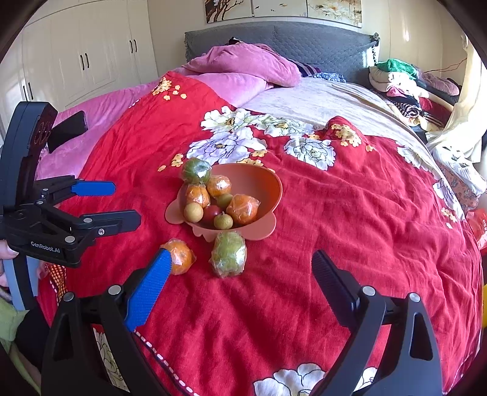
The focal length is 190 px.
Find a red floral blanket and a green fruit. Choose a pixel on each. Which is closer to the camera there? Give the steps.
Red floral blanket: at (262, 332), depth ≈ 14.0 cm
Green fruit: at (197, 171), depth ≈ 25.3 cm
Compare the depths: 14.0 < 25.3
Closer: red floral blanket
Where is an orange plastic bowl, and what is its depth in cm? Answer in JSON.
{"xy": [252, 180], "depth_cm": 28.5}
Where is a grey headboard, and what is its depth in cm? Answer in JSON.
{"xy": [340, 55], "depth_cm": 117.2}
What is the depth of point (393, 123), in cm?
52.7
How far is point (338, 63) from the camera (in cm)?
123.2
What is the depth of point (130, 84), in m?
1.806
